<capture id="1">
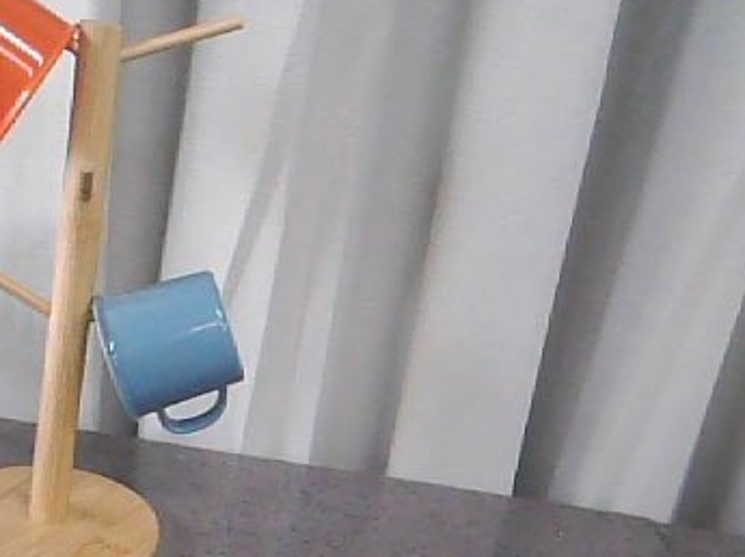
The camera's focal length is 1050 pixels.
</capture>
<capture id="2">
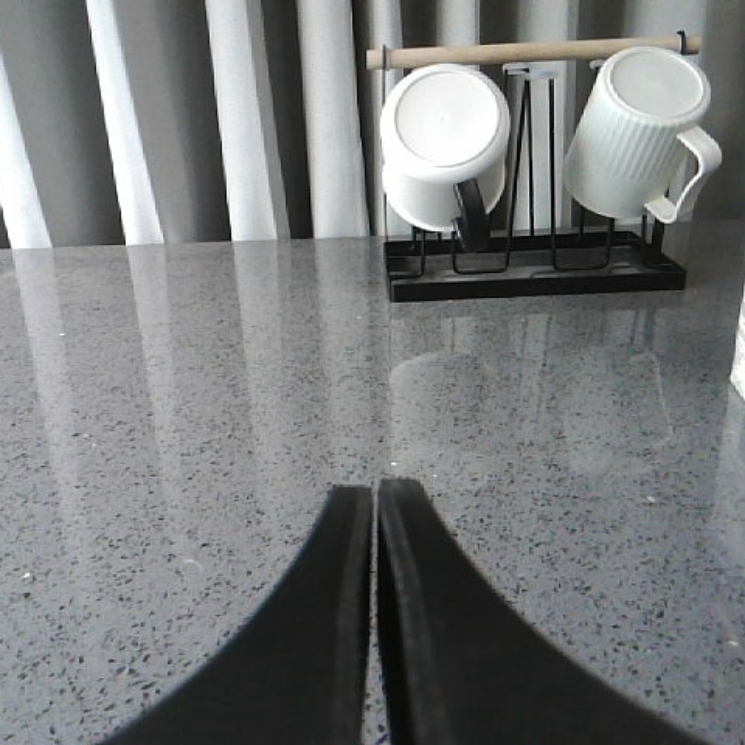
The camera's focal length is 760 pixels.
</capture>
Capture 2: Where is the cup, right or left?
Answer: Right
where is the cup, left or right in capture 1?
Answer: Left
